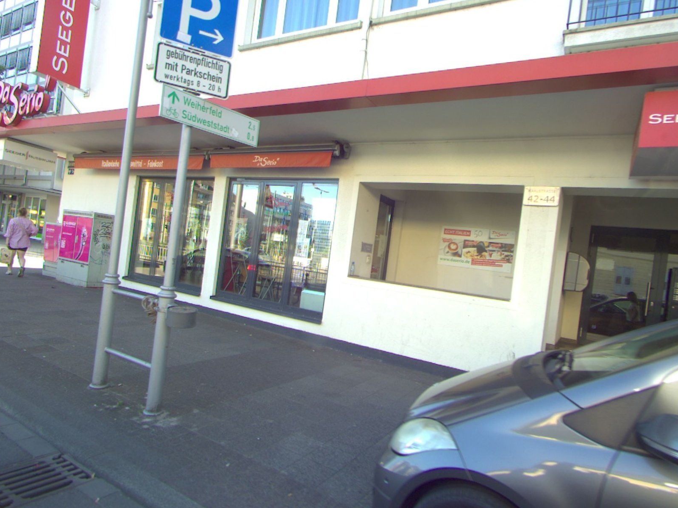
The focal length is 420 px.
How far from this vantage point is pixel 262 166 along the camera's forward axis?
24.4ft

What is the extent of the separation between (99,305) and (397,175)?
6.11m

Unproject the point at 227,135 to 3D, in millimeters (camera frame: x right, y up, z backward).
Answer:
(-999, 1023, -3811)

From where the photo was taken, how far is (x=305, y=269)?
293 inches

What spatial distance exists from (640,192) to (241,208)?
22.6 ft

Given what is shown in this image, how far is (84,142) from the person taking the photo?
9906mm

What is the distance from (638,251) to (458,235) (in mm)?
8664

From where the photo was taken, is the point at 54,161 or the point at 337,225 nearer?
the point at 337,225

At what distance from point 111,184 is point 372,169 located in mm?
7271

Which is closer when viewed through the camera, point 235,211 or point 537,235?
point 537,235

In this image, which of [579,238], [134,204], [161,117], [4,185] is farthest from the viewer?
[4,185]

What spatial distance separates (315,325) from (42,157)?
373 inches

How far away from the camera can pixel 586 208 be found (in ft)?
27.1

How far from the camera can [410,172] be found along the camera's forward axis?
6.39 meters

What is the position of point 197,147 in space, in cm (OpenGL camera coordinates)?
(-292, 211, -878)

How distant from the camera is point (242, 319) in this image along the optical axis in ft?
26.1

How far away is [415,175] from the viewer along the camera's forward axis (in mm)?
6325

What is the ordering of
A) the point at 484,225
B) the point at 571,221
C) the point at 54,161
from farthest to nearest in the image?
1. the point at 54,161
2. the point at 484,225
3. the point at 571,221

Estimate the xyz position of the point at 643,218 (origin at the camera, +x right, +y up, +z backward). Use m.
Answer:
(5.75, 0.64, -7.77)

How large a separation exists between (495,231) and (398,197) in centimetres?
193

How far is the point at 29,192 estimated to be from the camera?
26.8m

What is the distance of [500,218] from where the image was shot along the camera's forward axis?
7.59m

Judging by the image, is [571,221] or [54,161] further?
[54,161]
